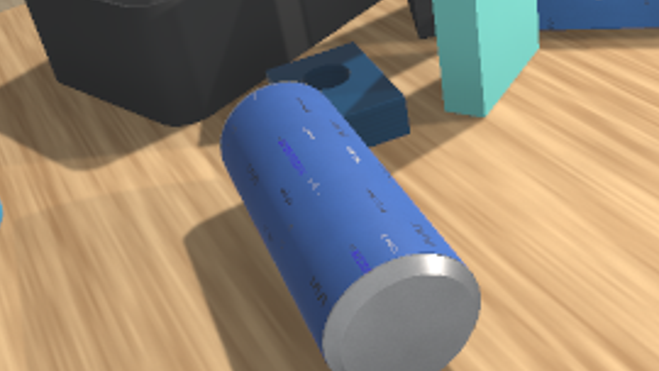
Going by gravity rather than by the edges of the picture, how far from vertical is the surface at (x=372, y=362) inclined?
Roughly 0 degrees

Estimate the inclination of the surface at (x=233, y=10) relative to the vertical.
Roughly 0 degrees

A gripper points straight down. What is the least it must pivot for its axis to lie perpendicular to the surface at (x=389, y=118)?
Roughly 90 degrees

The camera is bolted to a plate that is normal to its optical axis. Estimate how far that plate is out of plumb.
Roughly 36 degrees

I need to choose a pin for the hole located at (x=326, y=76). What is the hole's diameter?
Roughly 2.4 cm

